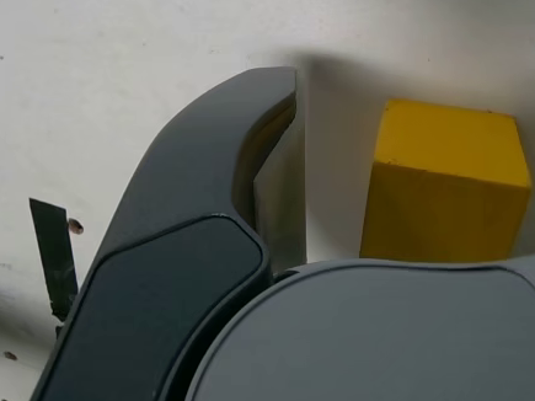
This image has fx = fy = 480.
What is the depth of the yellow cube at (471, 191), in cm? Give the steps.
Real size ≈ 3.6 cm
Edges: (372, 177), (527, 199)
Size in the image = sqrt((527 - 372)^2 + (199 - 177)^2) = 157 px
Distance from the camera = focal length * real size / size in the image = 480 * 3.6 / 157 = 11.0 cm
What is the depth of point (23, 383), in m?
0.327
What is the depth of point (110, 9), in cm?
16.2
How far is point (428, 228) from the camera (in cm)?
11.9
